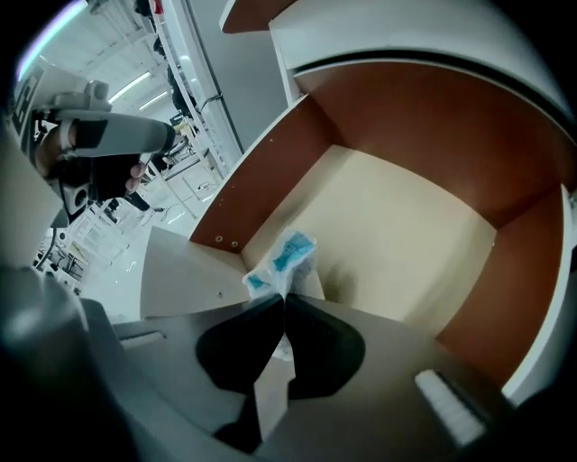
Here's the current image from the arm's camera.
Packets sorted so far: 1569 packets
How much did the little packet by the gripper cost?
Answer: Can't tell from the photo.
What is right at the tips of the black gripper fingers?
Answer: A small blue and white packet.
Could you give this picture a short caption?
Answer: Gripper with a packet at an open drawer
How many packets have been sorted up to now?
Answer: So far, 1569 packets have been sorted.
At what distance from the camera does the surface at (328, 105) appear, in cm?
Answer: 14.2 cm.
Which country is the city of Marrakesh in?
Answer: Morocco.
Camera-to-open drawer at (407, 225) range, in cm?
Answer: 12.7 cm.
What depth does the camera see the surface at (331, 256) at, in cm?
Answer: 16.6 cm.
